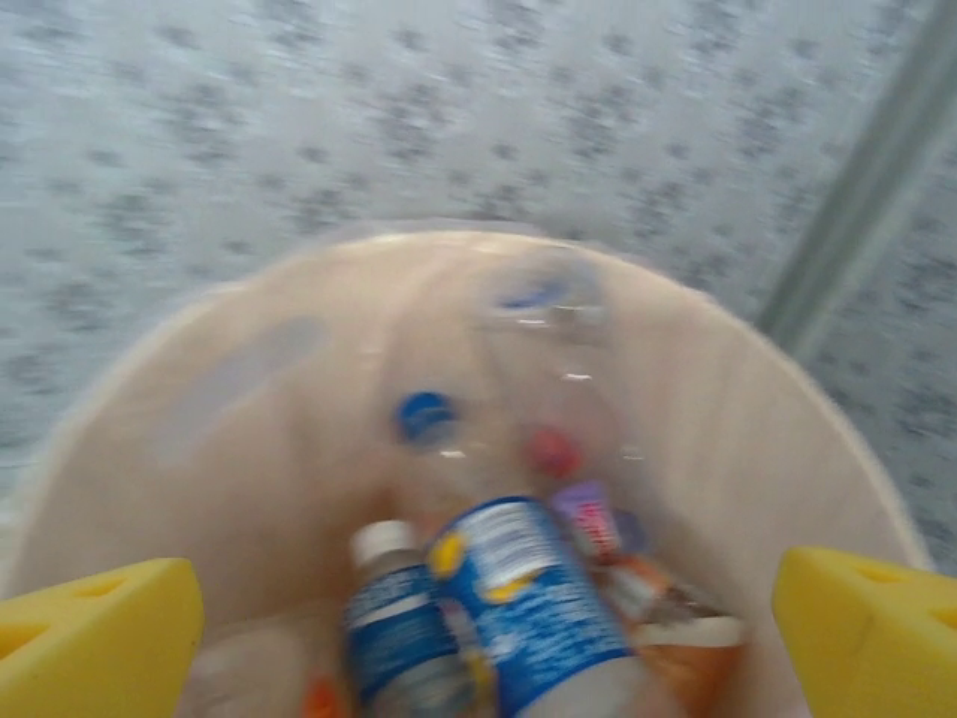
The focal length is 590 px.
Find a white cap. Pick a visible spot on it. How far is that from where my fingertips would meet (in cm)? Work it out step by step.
Where the fingertips would meet: pixel (487, 580), depth ≈ 9.3 cm
White cap: pixel (383, 537), depth ≈ 30.3 cm
Ahead = object depth − fingertip depth = 30.3 − 9.3 = 21.0 cm
Right of the fingertips ≈ -5.1 cm
Down from the fingertips ≈ 5.7 cm
Total distance = √(ahead² + right² + down²) = √(21.0² + (-5.1)² + 5.7²) = 22.3 cm
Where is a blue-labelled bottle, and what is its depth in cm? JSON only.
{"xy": [562, 661], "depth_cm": 19.3}
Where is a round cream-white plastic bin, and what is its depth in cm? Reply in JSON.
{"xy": [231, 449], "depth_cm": 25.5}
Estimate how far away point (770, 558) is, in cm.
23.8
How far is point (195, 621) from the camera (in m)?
0.093
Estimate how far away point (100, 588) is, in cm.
8.0
